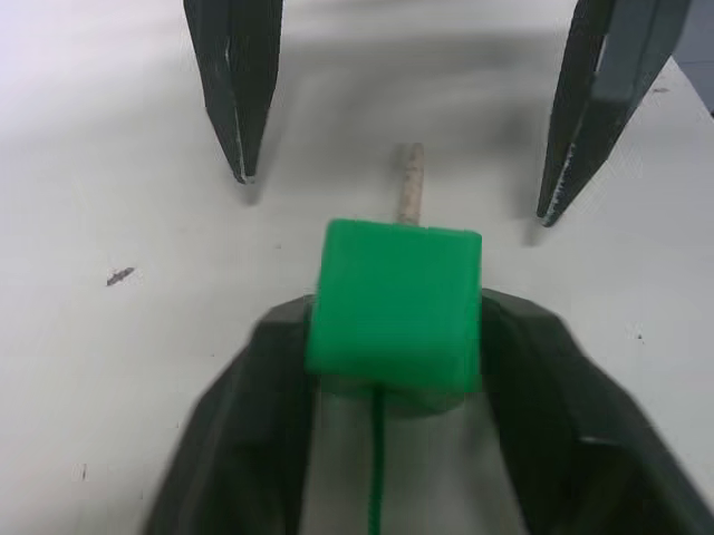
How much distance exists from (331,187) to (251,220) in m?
0.023

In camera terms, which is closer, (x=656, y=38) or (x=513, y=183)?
(x=656, y=38)

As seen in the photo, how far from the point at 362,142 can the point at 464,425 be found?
78 millimetres

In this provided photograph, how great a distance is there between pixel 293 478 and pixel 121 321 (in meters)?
0.062

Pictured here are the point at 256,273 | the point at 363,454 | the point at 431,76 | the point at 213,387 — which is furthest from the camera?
the point at 431,76

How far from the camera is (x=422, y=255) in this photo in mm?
77

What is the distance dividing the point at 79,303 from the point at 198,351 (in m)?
0.035

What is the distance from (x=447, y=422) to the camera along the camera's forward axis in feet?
0.284

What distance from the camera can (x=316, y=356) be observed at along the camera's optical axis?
71 mm

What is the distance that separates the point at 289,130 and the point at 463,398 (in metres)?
0.090

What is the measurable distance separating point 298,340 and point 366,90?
0.090 m

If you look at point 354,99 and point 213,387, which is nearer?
point 213,387

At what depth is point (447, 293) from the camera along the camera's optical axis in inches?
2.93

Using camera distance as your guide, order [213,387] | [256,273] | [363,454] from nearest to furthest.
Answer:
[213,387] → [363,454] → [256,273]

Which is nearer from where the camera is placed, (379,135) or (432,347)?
(432,347)

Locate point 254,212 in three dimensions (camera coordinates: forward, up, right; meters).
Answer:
(0.115, 0.014, -0.027)

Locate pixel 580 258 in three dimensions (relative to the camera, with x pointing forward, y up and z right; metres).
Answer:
(0.102, 0.002, 0.053)

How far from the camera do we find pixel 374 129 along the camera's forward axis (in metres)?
0.125

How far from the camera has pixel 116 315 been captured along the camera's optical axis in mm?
104

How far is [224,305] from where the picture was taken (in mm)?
103

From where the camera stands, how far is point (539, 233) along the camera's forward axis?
106 mm

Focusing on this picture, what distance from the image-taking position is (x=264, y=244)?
0.110m

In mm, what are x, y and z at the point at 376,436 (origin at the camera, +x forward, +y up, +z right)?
(80, -31, 4)
